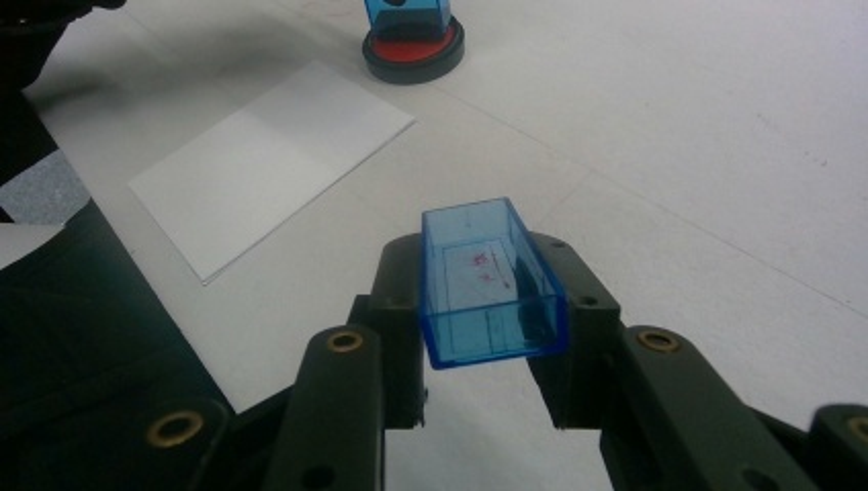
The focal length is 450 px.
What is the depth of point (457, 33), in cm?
29.1
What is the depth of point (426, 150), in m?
0.25
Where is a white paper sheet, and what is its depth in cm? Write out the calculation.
Position in the image: (224, 189)
Edges: (169, 232), (356, 86)
Size in pixels = sqrt((356 - 169)^2 + (232 - 86)^2) = 237 px
True size: about 14.5 cm
Distance = focal length * true size / size in pixels = 450 * 14.5 / 237 = 27.5 cm
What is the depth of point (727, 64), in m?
0.26
